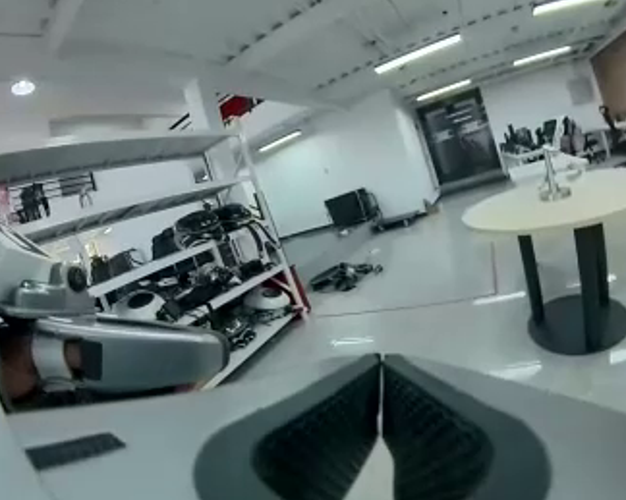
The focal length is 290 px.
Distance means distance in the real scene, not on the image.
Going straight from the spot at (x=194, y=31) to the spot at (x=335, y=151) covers 4.10 m.
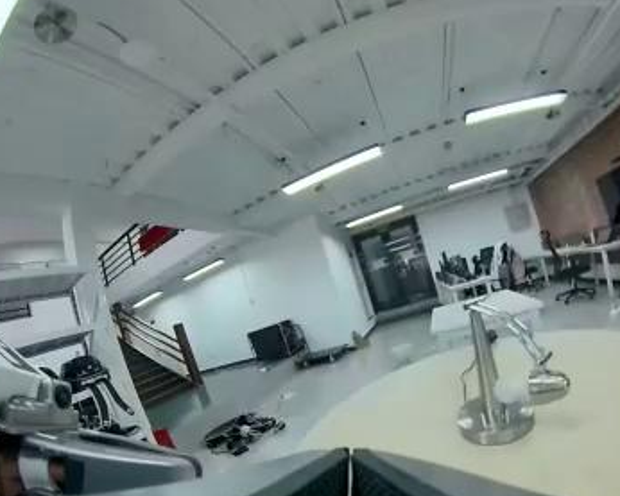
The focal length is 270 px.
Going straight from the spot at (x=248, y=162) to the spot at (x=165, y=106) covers 1.31 m.
